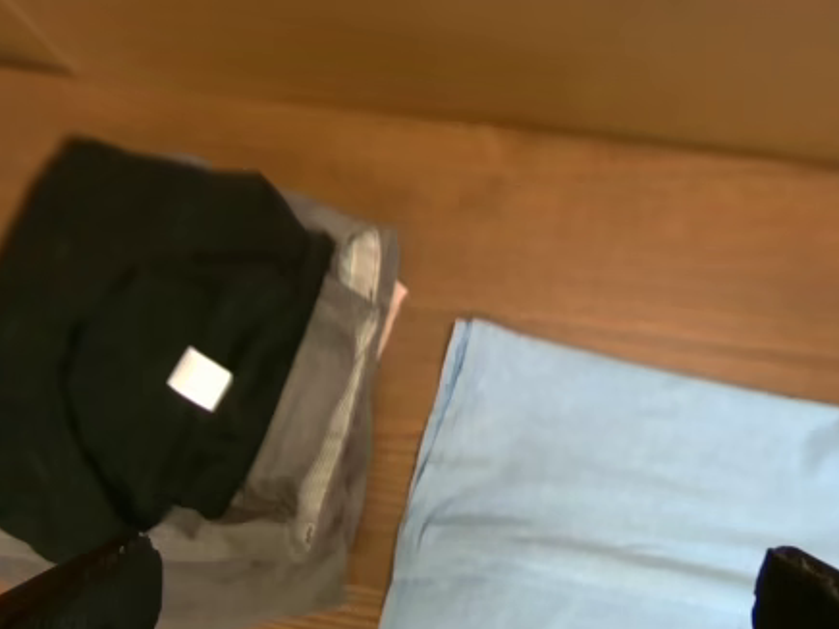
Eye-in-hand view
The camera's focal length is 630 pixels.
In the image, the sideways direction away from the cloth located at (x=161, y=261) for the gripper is right.
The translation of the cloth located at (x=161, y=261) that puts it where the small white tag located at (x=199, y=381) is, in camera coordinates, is 15 mm to the right, 70 mm down and 18 mm forward.
